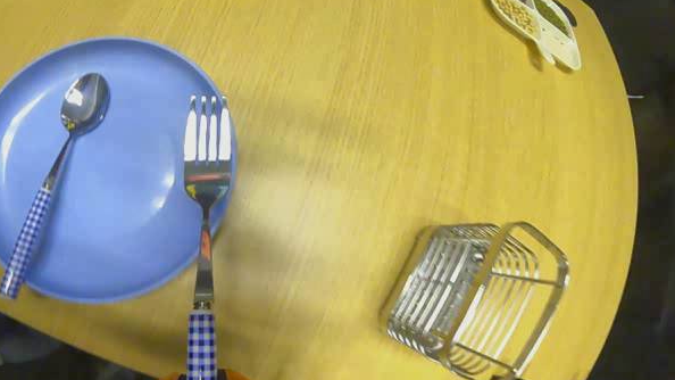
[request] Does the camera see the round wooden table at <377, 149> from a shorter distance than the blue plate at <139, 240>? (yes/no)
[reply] No.
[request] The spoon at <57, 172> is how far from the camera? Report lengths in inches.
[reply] 8.0in.
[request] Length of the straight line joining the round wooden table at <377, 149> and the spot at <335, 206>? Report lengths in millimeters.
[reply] 63mm.
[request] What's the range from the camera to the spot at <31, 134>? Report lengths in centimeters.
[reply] 20.9cm.
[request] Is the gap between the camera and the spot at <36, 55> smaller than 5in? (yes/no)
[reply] No.
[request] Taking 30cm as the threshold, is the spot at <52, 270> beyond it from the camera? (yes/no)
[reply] No.
